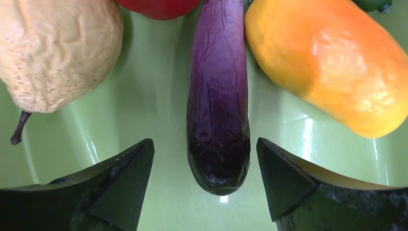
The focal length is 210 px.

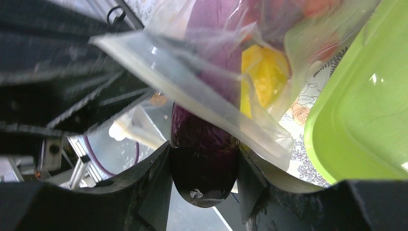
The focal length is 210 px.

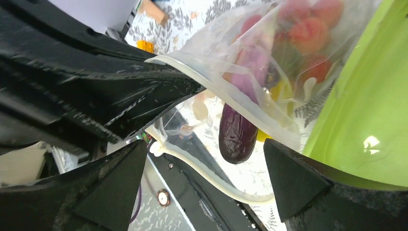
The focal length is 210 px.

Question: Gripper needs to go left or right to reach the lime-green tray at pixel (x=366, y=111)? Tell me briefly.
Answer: Hmm, right.

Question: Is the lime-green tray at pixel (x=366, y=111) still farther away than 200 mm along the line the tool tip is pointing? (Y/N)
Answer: N

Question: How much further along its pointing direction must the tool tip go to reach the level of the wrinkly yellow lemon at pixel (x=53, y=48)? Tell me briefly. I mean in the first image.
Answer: 8 mm more.

